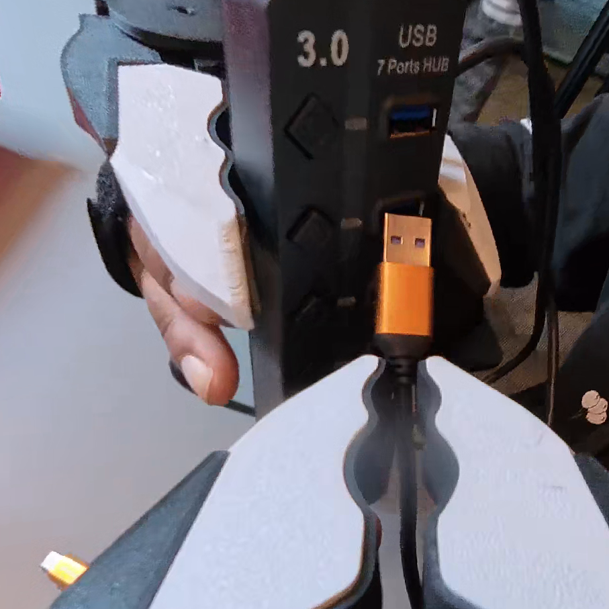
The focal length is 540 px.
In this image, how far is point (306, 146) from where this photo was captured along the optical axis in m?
0.123

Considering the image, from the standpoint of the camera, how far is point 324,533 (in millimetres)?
75

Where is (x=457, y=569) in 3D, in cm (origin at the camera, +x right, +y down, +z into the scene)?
(2.1, 3.6, 6.6)

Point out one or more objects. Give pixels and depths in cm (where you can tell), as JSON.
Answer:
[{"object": "hub", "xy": [352, 149], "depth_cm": 12.8}, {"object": "orange USB cable", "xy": [405, 289]}]

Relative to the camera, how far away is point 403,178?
0.137 meters

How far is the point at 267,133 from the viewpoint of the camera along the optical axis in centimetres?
12.0

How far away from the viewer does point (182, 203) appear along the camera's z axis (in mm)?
131

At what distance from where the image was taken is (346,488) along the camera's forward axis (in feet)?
0.275

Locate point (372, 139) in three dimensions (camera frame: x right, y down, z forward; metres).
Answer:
(0.017, -0.036, 0.129)

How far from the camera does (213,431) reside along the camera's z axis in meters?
0.292

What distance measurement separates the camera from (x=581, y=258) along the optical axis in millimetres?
362
